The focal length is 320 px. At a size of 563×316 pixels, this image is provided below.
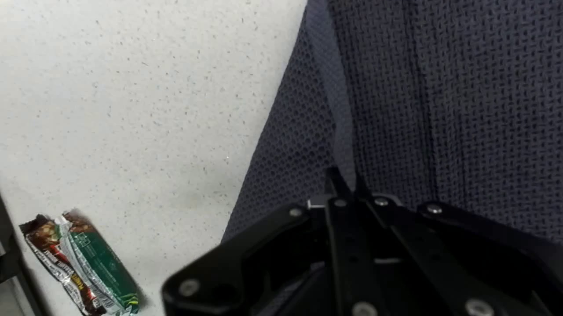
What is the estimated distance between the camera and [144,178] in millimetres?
307

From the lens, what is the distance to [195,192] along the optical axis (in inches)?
11.48

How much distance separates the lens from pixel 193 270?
0.297ft

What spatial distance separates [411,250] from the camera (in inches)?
3.54

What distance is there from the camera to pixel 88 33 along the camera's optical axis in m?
0.278

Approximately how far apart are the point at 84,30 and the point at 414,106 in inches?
10.96

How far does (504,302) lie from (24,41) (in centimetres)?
40.4

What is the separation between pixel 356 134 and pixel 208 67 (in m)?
0.125

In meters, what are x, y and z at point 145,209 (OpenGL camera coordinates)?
(-0.138, -0.055, -0.319)

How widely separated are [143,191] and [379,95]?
0.775 ft

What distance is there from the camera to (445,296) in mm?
73

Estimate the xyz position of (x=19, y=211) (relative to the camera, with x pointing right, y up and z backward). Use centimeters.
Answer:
(-32.4, -7.0, -39.2)

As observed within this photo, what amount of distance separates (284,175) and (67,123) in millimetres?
240

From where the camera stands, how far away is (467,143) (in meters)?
0.201

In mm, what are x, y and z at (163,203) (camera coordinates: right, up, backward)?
(-116, -48, -308)

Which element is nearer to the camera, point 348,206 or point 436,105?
point 348,206

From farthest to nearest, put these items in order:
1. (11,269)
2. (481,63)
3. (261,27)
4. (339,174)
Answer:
1. (11,269)
2. (261,27)
3. (481,63)
4. (339,174)

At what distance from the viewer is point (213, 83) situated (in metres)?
0.253

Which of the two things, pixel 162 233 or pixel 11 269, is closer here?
pixel 162 233

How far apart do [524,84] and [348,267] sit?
0.170m

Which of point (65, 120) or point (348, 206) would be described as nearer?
point (348, 206)

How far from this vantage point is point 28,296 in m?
0.411

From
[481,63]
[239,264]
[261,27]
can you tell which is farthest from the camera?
[261,27]
